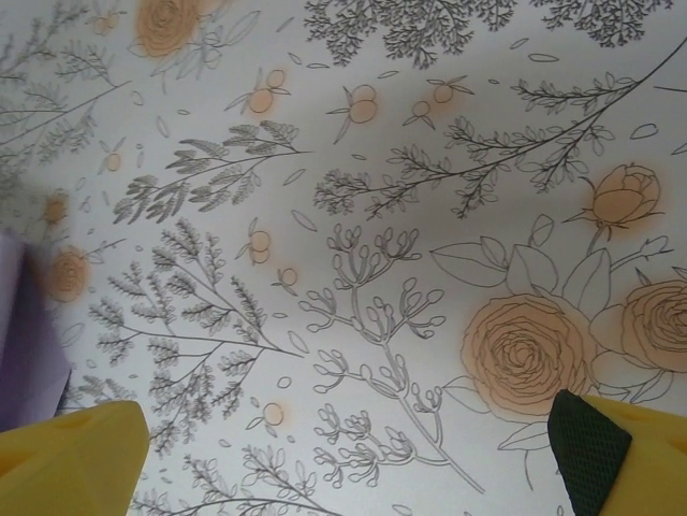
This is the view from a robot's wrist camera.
The paper plane at (24, 344), left or right of the fingertips, and how much? (in inches) Roughly is fine. Digits only. Positive means right. Answer: -7
how far do the fingers have to go forward to get to the paper plane at (24, 344)
(in inches) Roughly is fine. Digits only. Answer: 5
